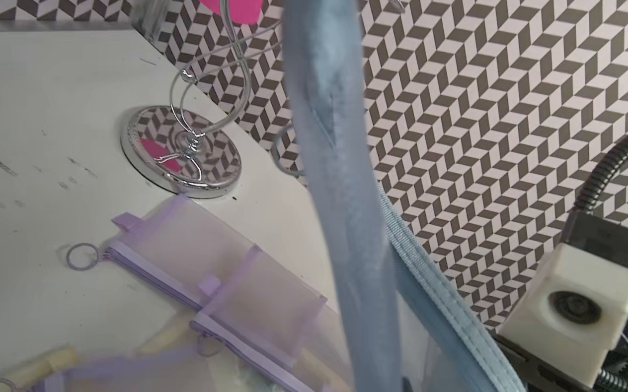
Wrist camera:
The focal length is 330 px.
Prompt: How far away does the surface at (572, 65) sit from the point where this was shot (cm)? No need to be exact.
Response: 44 cm

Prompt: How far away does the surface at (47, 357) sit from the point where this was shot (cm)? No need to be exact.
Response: 30 cm

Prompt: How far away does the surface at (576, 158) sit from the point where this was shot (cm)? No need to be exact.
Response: 49 cm

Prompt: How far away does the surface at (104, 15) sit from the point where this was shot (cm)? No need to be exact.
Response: 60 cm

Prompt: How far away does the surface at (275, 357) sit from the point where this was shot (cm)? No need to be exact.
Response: 38 cm

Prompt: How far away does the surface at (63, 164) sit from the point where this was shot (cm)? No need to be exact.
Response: 41 cm

